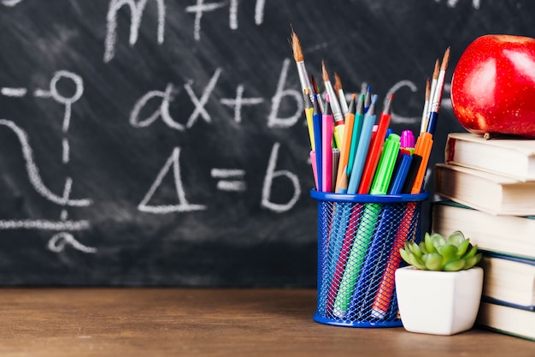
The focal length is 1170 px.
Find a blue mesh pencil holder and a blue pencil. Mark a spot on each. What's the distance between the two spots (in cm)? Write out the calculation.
Blue mesh pencil holder: pixel (361, 255), depth: about 86.1 cm
Blue pencil: pixel (362, 148), depth: about 85.2 cm
Gap across the image: about 7.8 cm
Depth gap = 86.1 - 85.2 = 0.9 cm
Total distance = sqrt(gap across the image^2 + depth gap^2) = sqrt(7.8^2 + 0.9^2) = 7.9 cm
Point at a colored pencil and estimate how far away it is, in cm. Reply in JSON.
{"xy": [346, 142], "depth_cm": 85.9}
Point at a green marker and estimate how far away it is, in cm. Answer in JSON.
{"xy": [366, 226], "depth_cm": 85.9}
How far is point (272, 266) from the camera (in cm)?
102.7
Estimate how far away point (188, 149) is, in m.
1.025
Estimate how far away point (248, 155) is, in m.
1.026
